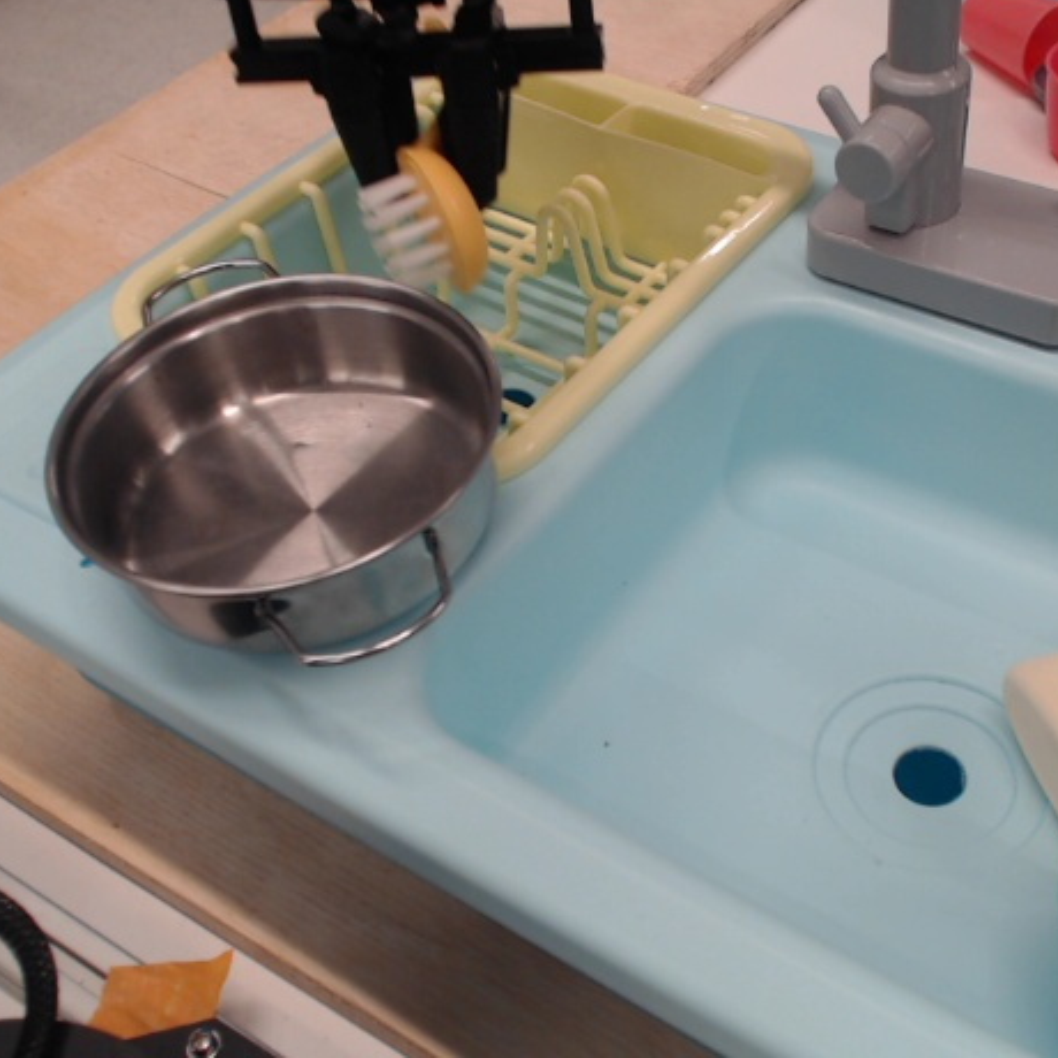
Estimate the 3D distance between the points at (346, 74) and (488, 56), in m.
0.039
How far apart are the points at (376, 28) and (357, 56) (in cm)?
2.1
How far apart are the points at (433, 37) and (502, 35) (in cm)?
1.9
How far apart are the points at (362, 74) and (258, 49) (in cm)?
3.2
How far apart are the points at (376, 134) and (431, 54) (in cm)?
2.7
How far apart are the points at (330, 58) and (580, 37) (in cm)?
6.7
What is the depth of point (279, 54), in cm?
38.3
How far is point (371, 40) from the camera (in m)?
0.381
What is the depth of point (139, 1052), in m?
0.249
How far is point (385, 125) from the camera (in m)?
0.389
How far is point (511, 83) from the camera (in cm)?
39.4
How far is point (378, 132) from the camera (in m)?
0.386
